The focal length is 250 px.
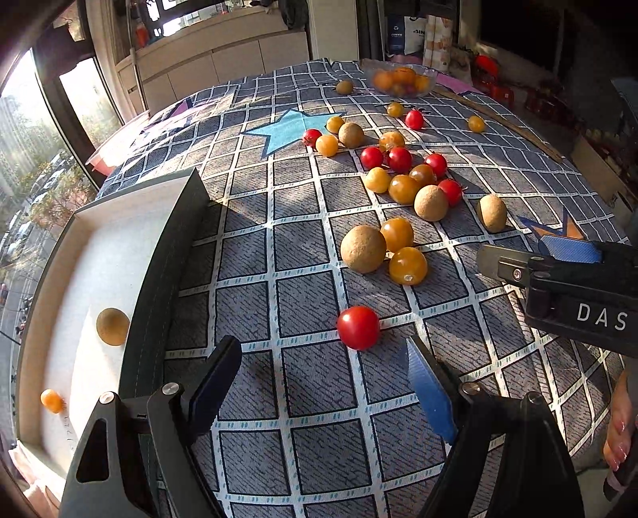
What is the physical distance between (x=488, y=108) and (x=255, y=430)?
21.31 inches

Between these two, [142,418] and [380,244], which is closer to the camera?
[142,418]

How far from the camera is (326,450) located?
0.10m

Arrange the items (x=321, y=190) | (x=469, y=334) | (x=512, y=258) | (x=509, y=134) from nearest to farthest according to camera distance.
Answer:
(x=512, y=258)
(x=469, y=334)
(x=321, y=190)
(x=509, y=134)

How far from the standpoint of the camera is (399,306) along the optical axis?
0.13 m

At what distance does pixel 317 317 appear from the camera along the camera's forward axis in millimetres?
132

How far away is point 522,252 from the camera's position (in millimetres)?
92

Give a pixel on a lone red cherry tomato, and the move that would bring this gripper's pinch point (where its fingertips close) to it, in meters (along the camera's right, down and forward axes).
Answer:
(357, 327), offset (0.017, -0.009, -0.019)

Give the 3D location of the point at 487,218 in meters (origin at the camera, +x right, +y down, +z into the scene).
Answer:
(0.119, -0.039, 0.144)

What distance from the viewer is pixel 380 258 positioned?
0.13 m

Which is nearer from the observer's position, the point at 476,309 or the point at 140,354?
the point at 140,354

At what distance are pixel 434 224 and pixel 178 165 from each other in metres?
0.29

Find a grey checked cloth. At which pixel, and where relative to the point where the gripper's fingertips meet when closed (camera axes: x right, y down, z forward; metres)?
(302, 247), offset (-0.012, -0.051, 0.029)

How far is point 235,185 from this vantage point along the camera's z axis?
20.3 cm

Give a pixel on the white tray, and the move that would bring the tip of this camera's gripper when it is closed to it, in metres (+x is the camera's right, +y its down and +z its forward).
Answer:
[175, 247], offset (-0.099, -0.051, 0.014)

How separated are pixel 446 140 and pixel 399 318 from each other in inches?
8.57

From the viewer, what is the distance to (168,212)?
0.19 m

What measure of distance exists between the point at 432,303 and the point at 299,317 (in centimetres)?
7.5

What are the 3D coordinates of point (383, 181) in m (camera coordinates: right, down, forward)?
(0.046, -0.067, 0.170)

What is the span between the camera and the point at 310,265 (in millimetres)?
152
